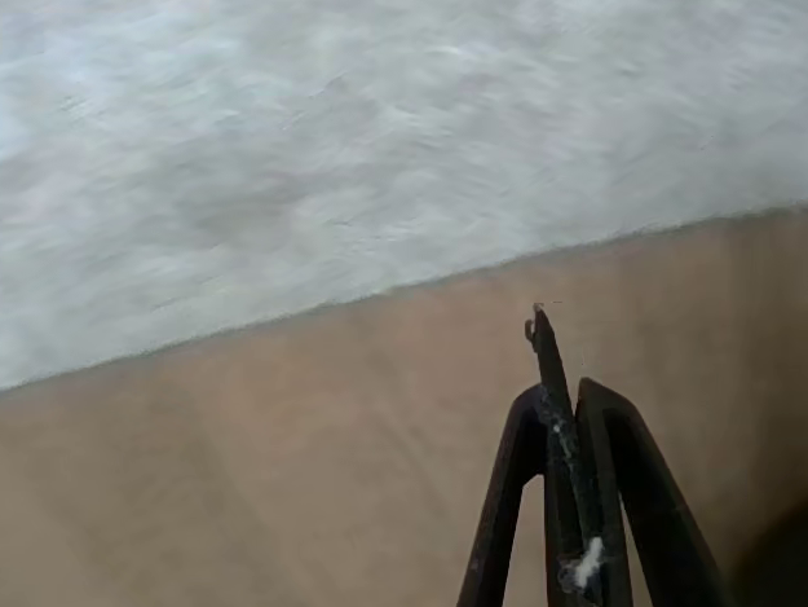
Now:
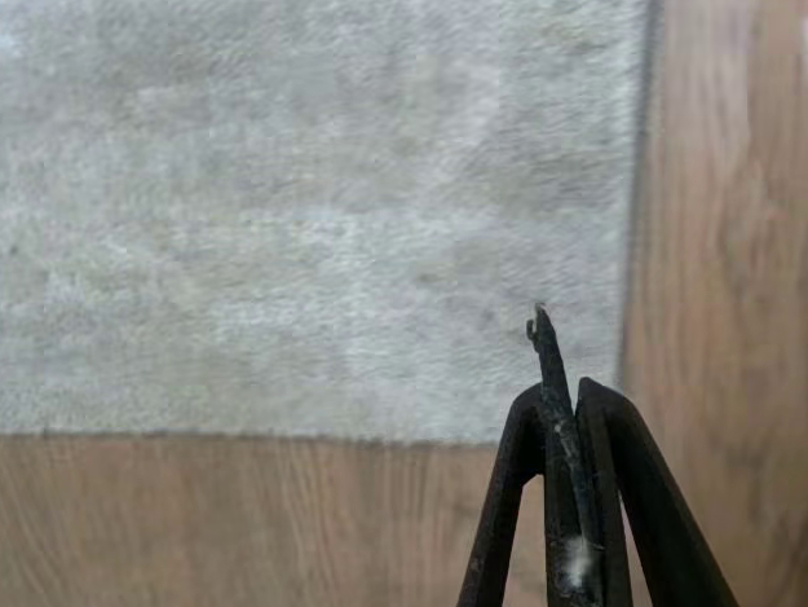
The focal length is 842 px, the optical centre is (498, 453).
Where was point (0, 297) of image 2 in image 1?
[324, 145]
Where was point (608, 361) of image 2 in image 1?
out of view
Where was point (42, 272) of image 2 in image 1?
[368, 103]
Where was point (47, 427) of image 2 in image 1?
[393, 284]
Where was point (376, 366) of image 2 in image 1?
[775, 120]
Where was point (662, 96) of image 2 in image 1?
out of view
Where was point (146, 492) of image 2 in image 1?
[502, 329]
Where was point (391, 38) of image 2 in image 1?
out of view
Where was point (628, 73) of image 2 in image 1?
out of view
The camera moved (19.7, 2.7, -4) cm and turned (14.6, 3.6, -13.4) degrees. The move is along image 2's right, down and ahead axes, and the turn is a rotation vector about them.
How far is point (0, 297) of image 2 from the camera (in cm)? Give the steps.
Match in image 1: (324, 145)
Lens distortion: small
Without the rotation = (324, 145) rotated by (-14.6, -3.6, 13.4) degrees = (329, 332)
Shift in x = 329 − 0 = 329 px
Pixels from centre = 329 − 498 = -169 px
Depth = (focal length × move right − pixels from centre × move ahead) / shift = (842 × 19.7 − (-169) × (-4)) / 329 = (16587.4 − 676) / 329 = 15911.4 / 329 = 48.4 cm
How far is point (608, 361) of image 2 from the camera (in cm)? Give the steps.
Match in image 1: out of view, so can't triangulate
Estimated depth ≈ 47.7 cm
